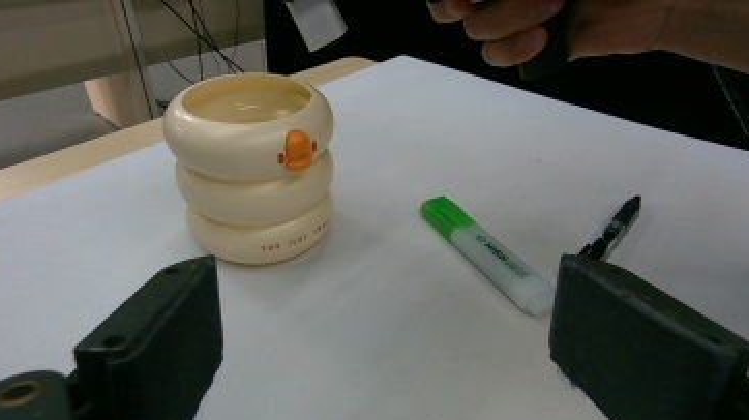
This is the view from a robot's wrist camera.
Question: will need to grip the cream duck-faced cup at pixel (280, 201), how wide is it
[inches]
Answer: Roughly 3.7 inches.

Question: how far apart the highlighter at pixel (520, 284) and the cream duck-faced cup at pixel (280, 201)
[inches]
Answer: My estimate is 6.1 inches.

